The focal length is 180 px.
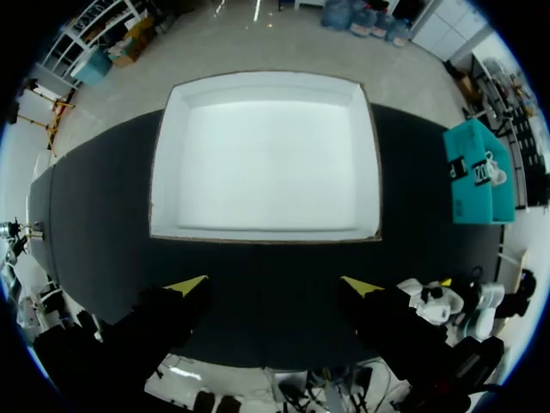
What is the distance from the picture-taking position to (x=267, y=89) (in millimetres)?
311

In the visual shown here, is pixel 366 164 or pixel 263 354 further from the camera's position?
pixel 263 354

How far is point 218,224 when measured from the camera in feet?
1.140

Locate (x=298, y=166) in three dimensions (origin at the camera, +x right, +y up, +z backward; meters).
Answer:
(0.045, 0.088, -0.350)

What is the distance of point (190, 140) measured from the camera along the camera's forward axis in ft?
1.151

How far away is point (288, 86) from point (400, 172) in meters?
0.315

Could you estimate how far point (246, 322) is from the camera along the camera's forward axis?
348 mm

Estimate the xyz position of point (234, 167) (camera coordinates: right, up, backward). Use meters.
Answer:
(-0.083, 0.087, -0.350)

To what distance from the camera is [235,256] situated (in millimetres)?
349

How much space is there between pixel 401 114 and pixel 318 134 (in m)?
0.273

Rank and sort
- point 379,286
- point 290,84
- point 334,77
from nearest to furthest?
point 334,77 < point 290,84 < point 379,286

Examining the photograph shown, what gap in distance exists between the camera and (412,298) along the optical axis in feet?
0.963

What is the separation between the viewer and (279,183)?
0.349 meters

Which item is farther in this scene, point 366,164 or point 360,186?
point 360,186

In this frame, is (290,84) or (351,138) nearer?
(290,84)

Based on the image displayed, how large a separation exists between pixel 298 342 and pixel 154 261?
0.393 metres

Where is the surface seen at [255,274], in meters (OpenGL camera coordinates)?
(-0.040, -0.126, -0.349)

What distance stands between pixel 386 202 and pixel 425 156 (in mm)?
208

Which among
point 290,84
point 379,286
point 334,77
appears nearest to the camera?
point 334,77

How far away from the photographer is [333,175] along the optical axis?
349 millimetres

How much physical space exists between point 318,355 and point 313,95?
616 mm

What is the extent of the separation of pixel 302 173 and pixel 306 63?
1.266ft

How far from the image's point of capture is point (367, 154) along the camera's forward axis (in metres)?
0.281
